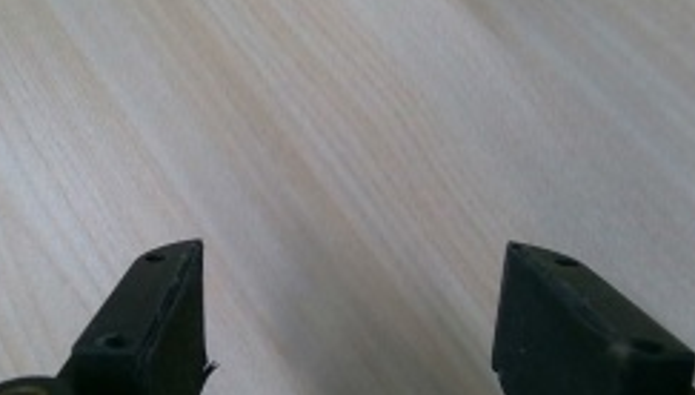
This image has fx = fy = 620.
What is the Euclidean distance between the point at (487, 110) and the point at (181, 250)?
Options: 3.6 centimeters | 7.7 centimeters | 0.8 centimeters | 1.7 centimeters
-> 7.7 centimeters
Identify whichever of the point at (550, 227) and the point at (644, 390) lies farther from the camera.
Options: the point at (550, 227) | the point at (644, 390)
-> the point at (550, 227)
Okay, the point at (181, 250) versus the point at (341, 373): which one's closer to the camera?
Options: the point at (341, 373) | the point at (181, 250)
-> the point at (181, 250)
